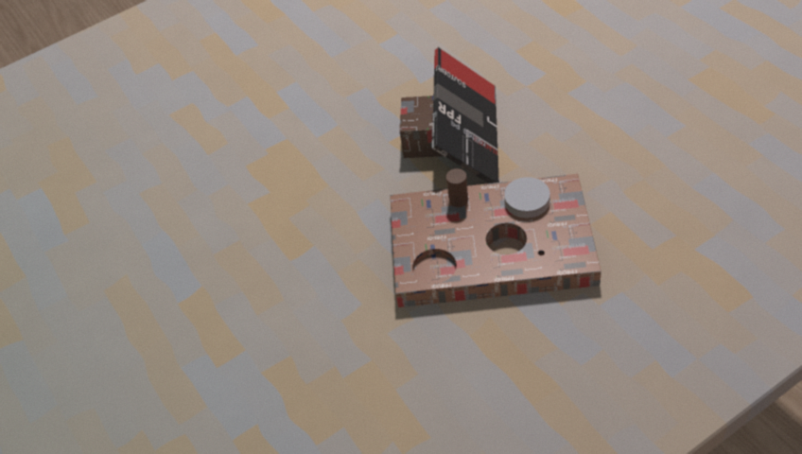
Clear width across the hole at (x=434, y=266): 4 cm
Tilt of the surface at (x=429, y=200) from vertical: 90 degrees
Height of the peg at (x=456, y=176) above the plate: 3 cm
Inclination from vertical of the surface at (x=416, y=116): 90 degrees
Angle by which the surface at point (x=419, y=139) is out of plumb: 0 degrees
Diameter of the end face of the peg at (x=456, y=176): 2 cm
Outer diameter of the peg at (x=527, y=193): 4 cm
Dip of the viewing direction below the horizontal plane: 49 degrees
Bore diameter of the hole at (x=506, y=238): 4 cm
